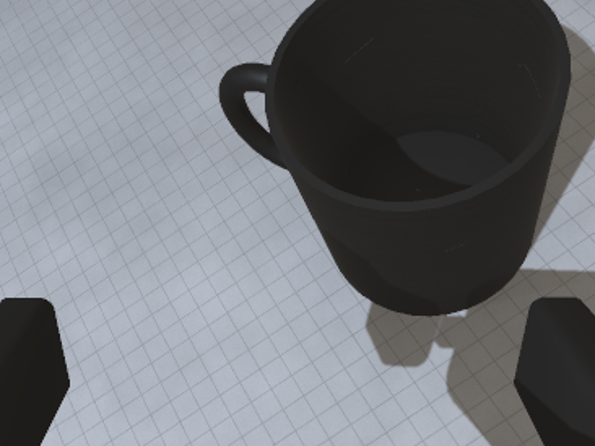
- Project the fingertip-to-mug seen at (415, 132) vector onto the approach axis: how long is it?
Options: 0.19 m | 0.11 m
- 0.19 m
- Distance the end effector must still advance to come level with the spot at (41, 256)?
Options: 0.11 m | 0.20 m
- 0.20 m
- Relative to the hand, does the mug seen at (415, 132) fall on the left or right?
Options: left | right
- right
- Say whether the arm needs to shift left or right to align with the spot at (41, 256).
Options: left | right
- left
